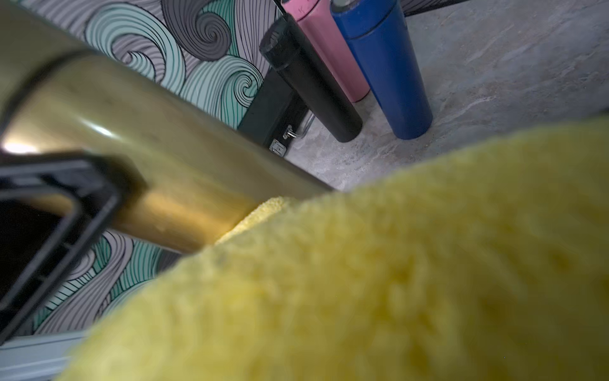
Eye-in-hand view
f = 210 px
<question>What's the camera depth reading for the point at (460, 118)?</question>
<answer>Approximately 32.7 centimeters.</answer>
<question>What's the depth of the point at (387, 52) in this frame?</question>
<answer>Approximately 24.5 centimeters.</answer>
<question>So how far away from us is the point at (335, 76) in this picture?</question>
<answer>Approximately 42.5 centimeters.</answer>
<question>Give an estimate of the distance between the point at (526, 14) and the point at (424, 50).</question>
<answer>Approximately 14.1 centimeters.</answer>
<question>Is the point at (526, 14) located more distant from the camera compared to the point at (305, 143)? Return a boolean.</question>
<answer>False</answer>
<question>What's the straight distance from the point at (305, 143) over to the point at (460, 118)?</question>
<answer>Approximately 30.9 centimeters.</answer>
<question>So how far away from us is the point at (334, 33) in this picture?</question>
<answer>Approximately 37.0 centimeters.</answer>
